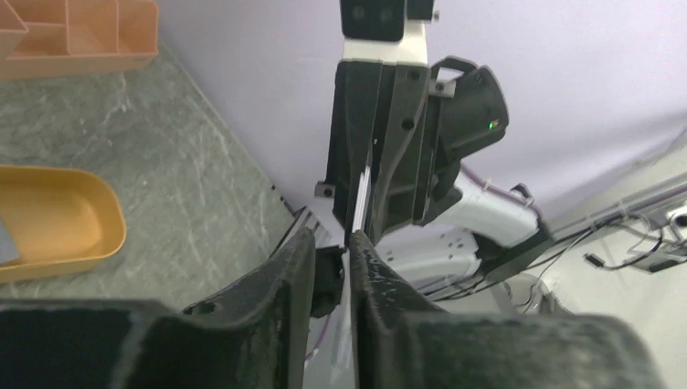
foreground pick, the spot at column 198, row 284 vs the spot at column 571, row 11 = spot at column 198, row 284
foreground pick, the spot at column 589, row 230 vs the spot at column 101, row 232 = spot at column 101, row 232
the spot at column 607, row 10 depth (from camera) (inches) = 26
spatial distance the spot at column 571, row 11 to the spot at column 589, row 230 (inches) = 16
